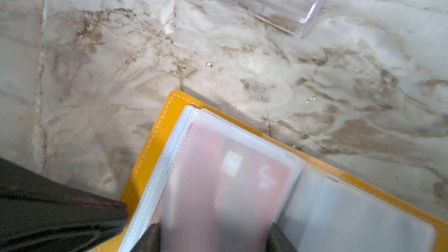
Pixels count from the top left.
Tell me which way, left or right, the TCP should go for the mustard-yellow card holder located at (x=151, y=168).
Left
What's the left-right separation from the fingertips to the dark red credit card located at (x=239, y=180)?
1.4 centimetres right
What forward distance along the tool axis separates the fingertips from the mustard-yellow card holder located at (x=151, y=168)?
Roughly 2.3 centimetres
